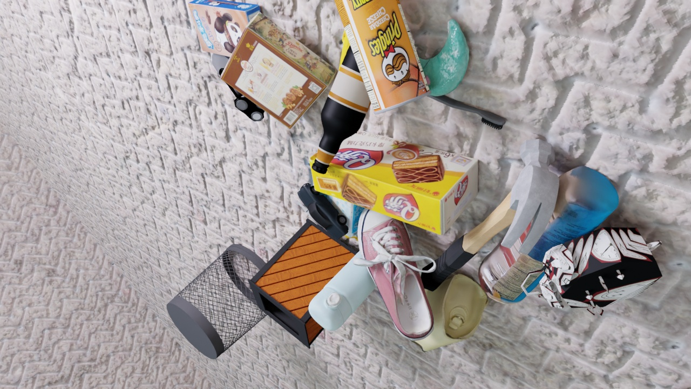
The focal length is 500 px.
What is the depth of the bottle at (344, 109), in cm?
69.2
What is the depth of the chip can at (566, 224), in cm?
64.9
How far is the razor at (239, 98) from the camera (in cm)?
89.4
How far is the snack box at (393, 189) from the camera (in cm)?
73.1
